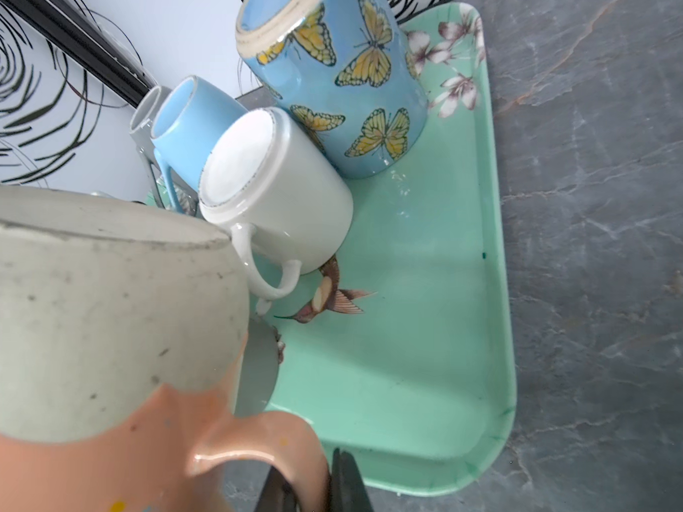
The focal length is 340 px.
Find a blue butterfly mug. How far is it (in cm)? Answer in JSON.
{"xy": [320, 41], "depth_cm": 17.7}
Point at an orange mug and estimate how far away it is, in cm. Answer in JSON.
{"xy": [44, 388], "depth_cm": 6.2}
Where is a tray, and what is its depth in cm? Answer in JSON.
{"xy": [397, 378], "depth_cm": 18.5}
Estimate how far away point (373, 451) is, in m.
0.178
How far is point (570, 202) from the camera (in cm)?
16.7
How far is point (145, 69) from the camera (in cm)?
55.1
